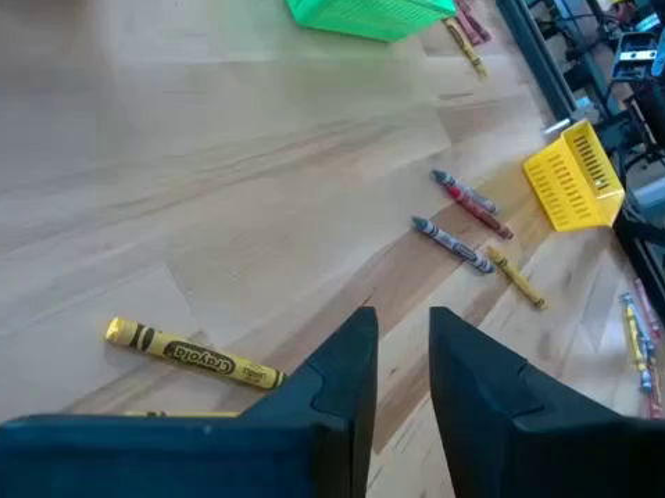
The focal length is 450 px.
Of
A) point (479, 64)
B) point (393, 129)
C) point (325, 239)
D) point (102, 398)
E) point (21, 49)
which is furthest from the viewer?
point (479, 64)

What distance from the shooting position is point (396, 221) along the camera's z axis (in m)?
0.308

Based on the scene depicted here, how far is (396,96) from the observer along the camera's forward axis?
0.368m

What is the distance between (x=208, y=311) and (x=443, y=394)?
0.444ft

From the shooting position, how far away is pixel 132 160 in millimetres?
201

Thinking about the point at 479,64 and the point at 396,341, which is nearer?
the point at 396,341

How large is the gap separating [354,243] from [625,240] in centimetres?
60.1

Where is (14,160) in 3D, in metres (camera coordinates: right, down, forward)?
(-0.116, -0.032, 0.172)

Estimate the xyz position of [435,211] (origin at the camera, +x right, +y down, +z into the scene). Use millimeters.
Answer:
(80, -29, 345)

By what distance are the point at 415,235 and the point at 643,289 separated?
1.790 ft

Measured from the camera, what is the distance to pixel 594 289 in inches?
20.39

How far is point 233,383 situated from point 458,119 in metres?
0.342

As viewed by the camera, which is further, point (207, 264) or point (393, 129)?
point (393, 129)

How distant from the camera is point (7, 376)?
5.83 inches

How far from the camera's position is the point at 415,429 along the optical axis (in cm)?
25.1

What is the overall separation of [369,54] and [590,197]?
0.914 ft

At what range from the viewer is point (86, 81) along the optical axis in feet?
0.658

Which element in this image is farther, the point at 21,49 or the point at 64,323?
the point at 21,49

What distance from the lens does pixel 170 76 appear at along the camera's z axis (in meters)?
0.229

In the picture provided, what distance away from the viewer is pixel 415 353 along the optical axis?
27.4 cm

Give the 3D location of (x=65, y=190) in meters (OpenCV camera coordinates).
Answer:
(-0.102, -0.022, 0.179)

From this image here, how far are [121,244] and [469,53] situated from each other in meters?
0.464

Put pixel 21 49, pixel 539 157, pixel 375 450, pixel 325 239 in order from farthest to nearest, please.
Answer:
pixel 539 157
pixel 325 239
pixel 375 450
pixel 21 49
